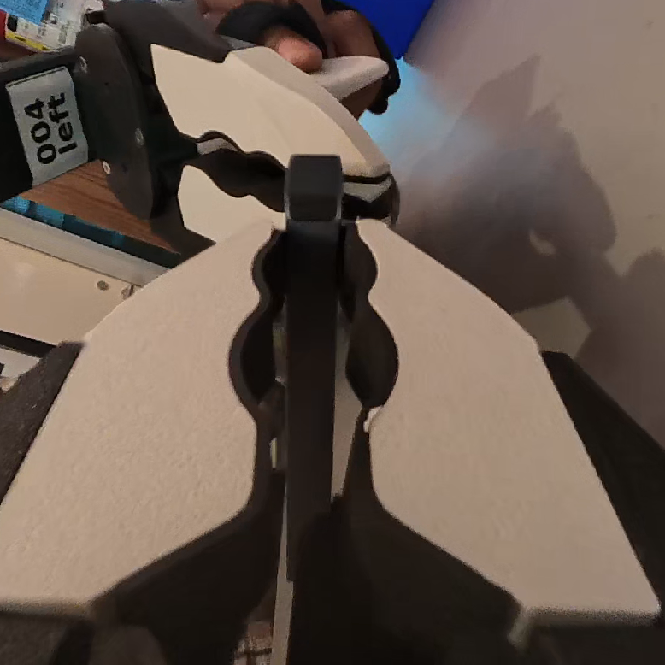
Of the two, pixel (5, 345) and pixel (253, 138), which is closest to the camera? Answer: pixel (253, 138)
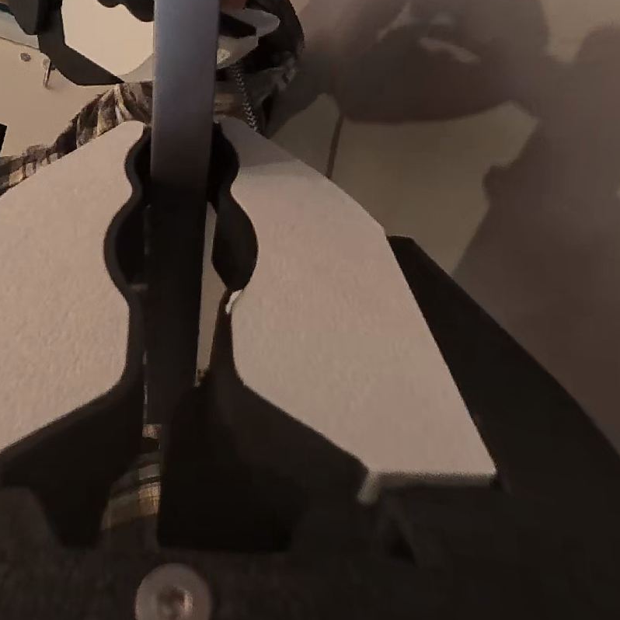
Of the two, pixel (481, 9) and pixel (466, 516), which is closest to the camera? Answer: pixel (466, 516)
